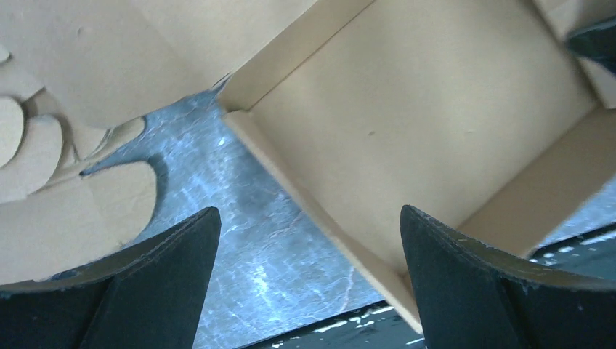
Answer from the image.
**Which way is the cardboard located at (28, 170) from the fingertips, left or right, and how far? (Unit: cm)**
17.5 centimetres to the left

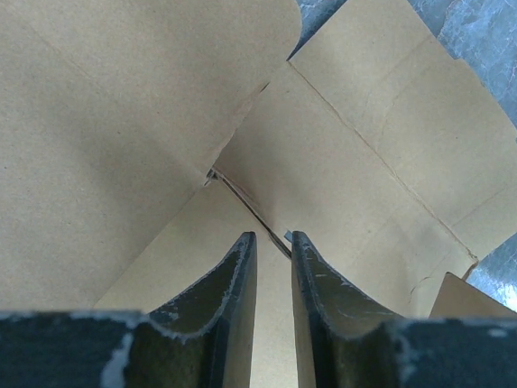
**Which way is the cardboard located at (188, 249) from the fingertips, left or right, and how far? (Unit: cm)**
4.2 centimetres to the left

